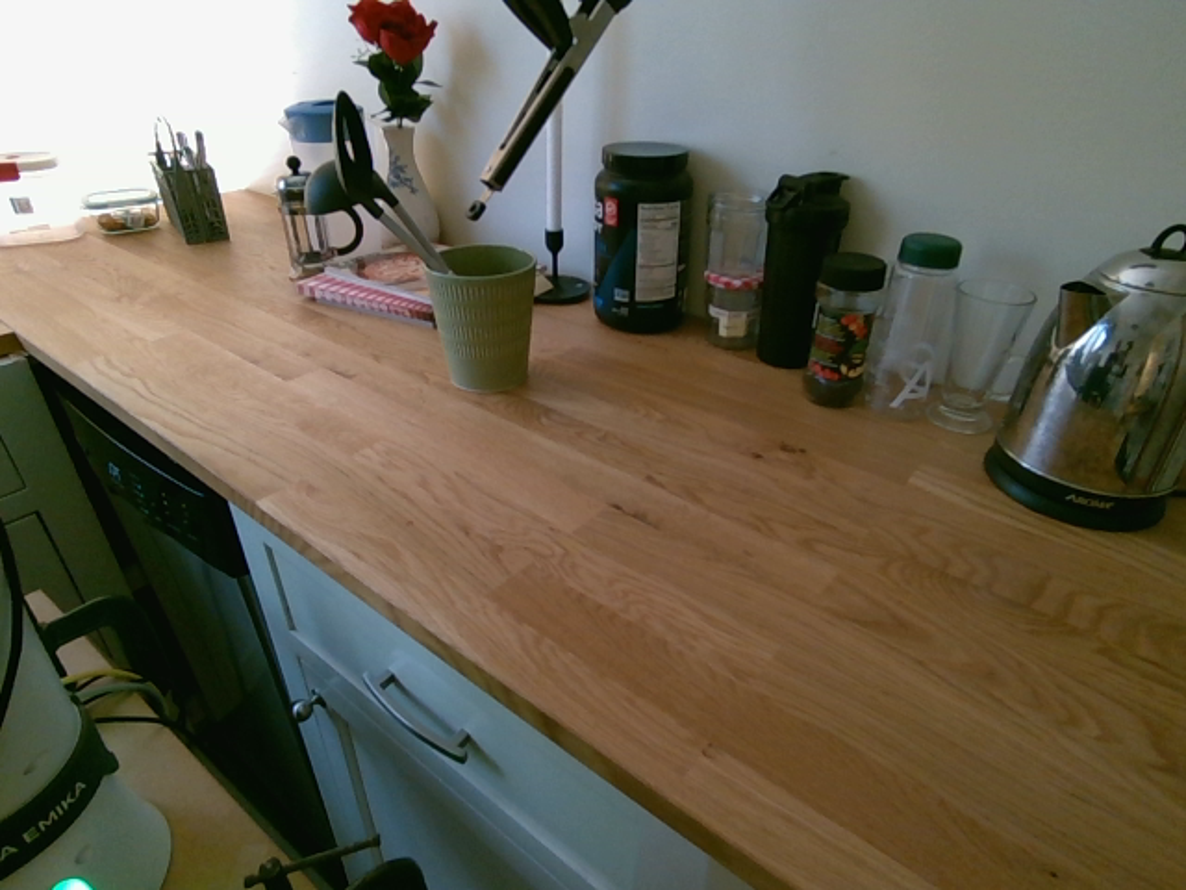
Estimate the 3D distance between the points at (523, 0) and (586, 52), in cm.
7.6
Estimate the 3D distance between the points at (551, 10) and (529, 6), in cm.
2.1
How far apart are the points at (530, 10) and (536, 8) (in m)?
0.010
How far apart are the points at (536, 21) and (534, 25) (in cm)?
0.7
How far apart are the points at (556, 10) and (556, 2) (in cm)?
0.6
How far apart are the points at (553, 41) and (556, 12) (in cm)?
2.8
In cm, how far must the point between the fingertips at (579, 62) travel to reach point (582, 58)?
0.9
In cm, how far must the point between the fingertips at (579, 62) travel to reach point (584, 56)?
0.9
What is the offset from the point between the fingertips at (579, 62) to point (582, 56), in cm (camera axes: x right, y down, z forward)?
0.4, -0.1, -0.9
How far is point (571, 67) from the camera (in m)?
0.697
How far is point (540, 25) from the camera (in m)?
0.664
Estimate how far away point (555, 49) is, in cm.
68.5
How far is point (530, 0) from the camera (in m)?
0.639
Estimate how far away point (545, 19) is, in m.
0.651
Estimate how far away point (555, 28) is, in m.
0.657
